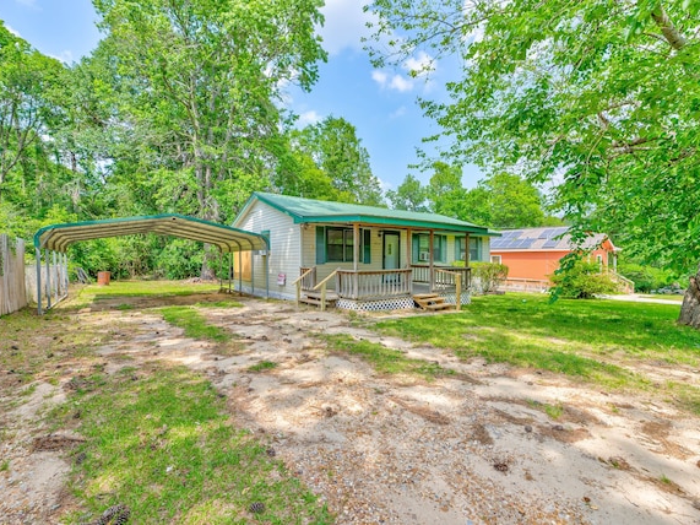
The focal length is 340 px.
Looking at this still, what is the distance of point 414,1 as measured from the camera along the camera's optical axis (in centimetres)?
737

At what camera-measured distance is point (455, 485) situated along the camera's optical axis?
2.31 metres

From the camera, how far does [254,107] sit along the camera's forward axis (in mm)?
19770

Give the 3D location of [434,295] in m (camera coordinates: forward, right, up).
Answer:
(11.08, 2.73, -1.05)

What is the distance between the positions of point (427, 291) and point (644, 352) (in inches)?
252

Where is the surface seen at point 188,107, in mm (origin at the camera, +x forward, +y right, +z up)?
(18388, -9008, 8619)

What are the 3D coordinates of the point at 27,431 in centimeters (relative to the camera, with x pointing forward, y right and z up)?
(287, -285, -149)

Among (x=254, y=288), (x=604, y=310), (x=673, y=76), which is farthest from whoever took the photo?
(x=254, y=288)

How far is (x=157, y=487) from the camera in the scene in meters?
2.19

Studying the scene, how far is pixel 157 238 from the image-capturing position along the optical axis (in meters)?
21.5

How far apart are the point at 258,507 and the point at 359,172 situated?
37.4 meters

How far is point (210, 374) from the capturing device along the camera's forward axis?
4.39 m

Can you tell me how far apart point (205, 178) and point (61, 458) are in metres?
19.1

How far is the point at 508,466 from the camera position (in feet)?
8.34

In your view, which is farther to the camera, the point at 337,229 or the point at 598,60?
the point at 337,229

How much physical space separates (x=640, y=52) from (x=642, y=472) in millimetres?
8347

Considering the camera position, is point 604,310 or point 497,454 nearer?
point 497,454

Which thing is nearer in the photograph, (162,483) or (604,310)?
(162,483)

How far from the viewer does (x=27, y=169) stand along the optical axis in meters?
23.2

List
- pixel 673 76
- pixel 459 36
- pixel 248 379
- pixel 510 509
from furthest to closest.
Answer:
pixel 459 36 → pixel 673 76 → pixel 248 379 → pixel 510 509

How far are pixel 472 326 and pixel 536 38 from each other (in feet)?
18.8

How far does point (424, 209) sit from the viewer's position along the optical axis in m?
47.6

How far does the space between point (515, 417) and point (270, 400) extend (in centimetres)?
249
